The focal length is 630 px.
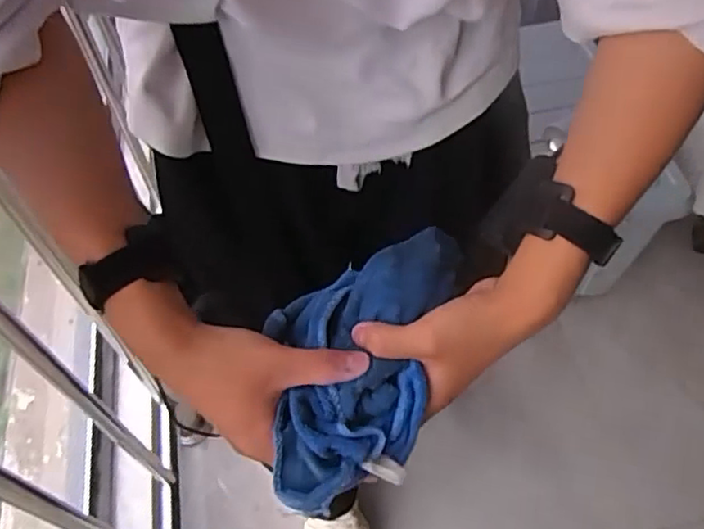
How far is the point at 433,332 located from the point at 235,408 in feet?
0.42

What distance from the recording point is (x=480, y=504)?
1170 millimetres

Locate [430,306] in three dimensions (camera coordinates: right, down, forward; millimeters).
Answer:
(51, 28, 412)

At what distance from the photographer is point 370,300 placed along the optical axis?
40.9 cm

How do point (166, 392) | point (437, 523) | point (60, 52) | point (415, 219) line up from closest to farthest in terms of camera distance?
point (60, 52) < point (415, 219) < point (166, 392) < point (437, 523)

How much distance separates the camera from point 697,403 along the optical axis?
122.1cm

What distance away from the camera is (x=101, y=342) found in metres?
1.14

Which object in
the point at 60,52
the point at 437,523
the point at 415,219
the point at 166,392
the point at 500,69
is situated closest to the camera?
the point at 60,52

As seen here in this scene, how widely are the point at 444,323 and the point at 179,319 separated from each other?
16.0 cm

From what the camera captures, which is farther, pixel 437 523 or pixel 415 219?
pixel 437 523

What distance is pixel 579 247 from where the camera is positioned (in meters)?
0.38

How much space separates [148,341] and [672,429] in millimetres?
1131

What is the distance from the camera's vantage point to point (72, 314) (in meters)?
1.22

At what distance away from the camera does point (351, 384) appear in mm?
388

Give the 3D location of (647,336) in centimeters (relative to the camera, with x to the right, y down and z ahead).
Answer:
(59.7, 14.6, 126.9)

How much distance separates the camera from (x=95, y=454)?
41.80 inches

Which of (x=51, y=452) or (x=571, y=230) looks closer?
(x=571, y=230)

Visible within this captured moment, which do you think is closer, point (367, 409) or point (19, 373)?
point (367, 409)

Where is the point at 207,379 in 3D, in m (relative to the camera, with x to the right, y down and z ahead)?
(-0.086, 0.069, 0.377)

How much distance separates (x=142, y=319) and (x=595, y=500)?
1050 mm

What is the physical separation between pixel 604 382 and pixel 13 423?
3.648ft

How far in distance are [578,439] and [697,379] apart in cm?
27.1

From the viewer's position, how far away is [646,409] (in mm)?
1213
